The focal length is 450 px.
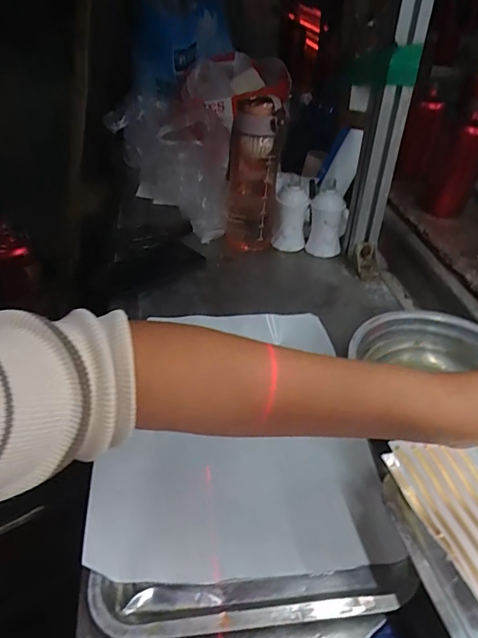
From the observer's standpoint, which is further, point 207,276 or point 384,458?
point 207,276

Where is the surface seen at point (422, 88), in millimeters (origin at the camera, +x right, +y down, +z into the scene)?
(345, -432, 845)

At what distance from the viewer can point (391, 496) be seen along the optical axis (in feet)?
1.177

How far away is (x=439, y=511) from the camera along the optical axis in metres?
0.360

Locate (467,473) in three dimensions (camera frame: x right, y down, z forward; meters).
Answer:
(0.190, 0.129, 0.374)

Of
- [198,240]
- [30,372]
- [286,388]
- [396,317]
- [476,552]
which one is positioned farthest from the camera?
[198,240]

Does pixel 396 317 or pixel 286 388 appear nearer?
pixel 286 388

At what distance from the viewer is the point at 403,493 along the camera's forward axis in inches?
14.44

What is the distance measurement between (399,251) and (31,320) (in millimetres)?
646

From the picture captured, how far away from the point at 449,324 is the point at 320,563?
323 millimetres

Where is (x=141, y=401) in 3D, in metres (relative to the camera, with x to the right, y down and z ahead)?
(-0.062, 0.053, 0.287)

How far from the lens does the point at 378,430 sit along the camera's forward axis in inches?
10.78

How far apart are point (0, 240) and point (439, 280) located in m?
0.747

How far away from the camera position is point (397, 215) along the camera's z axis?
0.802 metres

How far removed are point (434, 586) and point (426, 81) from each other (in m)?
0.852

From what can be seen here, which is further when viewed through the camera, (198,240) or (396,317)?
(198,240)

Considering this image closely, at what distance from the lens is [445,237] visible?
761 millimetres

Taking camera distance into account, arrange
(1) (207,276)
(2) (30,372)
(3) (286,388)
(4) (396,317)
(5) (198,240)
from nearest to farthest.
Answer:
(2) (30,372) → (3) (286,388) → (4) (396,317) → (1) (207,276) → (5) (198,240)

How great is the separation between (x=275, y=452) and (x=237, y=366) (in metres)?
0.167

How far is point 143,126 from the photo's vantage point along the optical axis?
2.830 feet

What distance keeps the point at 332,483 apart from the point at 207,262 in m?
0.428

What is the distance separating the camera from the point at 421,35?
0.545 meters

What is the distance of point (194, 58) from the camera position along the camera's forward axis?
39.88 inches
